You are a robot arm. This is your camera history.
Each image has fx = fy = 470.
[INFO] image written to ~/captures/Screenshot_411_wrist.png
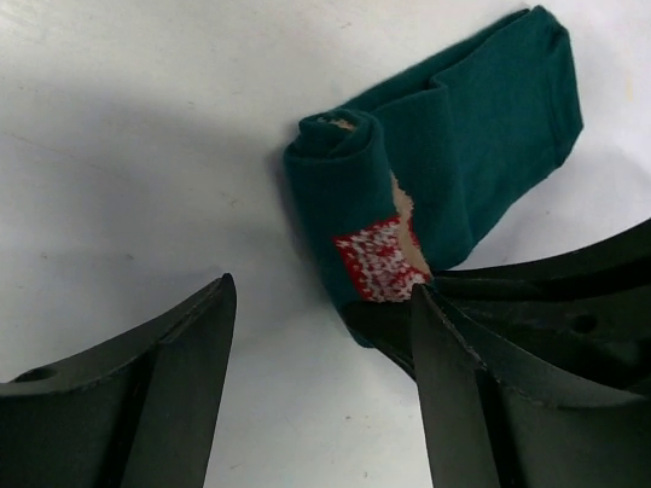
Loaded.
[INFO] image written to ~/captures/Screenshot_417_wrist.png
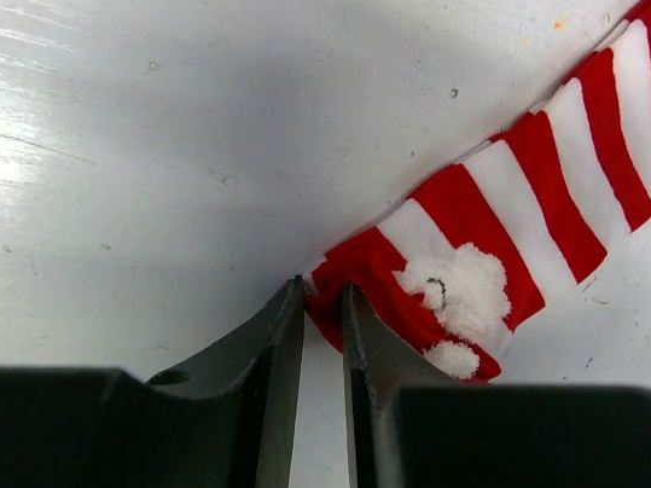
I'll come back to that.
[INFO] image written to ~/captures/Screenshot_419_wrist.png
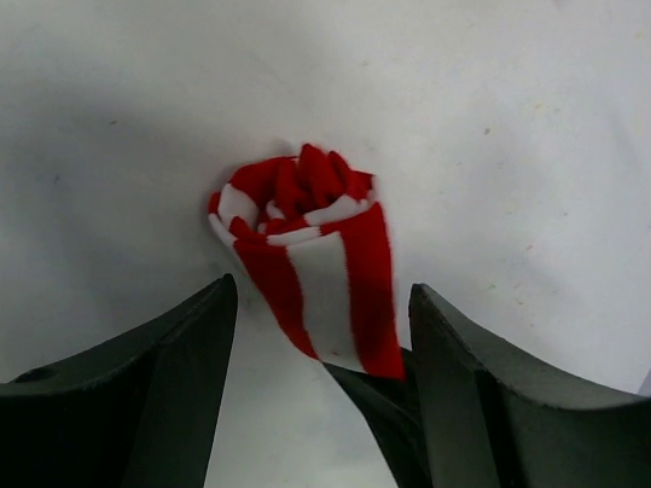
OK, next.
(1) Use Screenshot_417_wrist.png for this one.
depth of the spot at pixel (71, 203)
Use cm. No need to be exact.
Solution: The distance from the camera to the spot at pixel (71, 203) is 12cm.
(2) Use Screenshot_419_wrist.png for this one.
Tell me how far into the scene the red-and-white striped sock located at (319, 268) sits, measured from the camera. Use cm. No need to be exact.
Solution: The depth of the red-and-white striped sock located at (319, 268) is 14cm.
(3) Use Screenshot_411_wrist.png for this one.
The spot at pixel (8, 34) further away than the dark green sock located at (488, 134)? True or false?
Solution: false
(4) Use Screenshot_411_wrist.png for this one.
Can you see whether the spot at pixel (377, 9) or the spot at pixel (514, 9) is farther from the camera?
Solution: Of the spot at pixel (377, 9) and the spot at pixel (514, 9), the one with the larger depth is the spot at pixel (514, 9).
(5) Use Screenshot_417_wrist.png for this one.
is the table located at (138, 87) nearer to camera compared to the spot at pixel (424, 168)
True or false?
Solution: true
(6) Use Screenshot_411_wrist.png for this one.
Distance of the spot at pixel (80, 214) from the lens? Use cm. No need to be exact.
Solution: The photo places the spot at pixel (80, 214) at a depth of 13cm.
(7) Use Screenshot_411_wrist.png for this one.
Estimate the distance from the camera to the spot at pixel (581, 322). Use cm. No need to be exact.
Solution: Along the camera's viewing axis, the spot at pixel (581, 322) is 15cm out.
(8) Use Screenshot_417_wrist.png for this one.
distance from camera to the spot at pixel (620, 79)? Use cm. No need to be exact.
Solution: The spot at pixel (620, 79) sits 16cm from the camera.
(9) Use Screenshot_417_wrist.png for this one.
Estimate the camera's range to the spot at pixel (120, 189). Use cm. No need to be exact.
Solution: The camera depth at the spot at pixel (120, 189) is 12cm.
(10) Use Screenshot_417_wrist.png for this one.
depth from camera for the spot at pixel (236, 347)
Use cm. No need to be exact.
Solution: The camera depth at the spot at pixel (236, 347) is 9cm.
